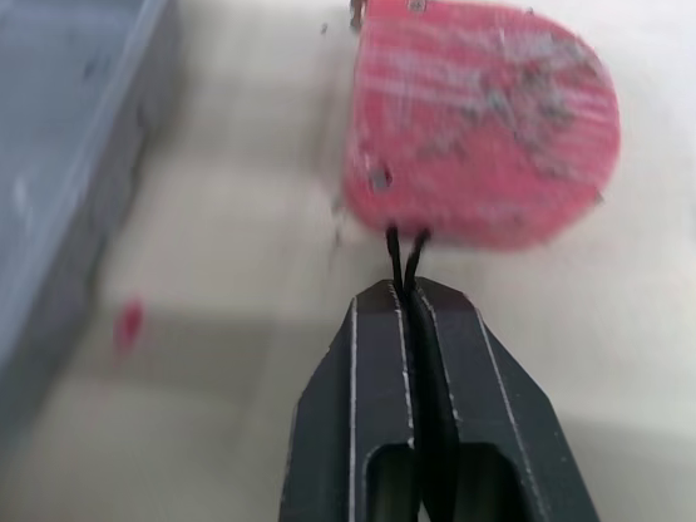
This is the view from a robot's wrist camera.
(1) Calculate the distance from the surface at [20, 59] to the surface at [500, 31]. Use mm.
Solution: 115 mm
(2) What's the range from the camera to the surface at [77, 323] (mm)?
Solution: 96 mm
(3) Estimate how far the surface at [620, 229] lies from the surface at [325, 149] in the physical scene. Use mm.
Solution: 69 mm
